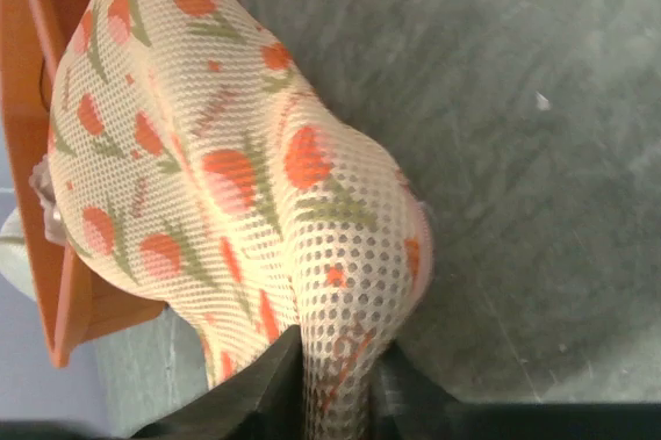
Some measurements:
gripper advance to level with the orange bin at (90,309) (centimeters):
14.2
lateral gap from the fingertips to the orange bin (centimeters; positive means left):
+19.9
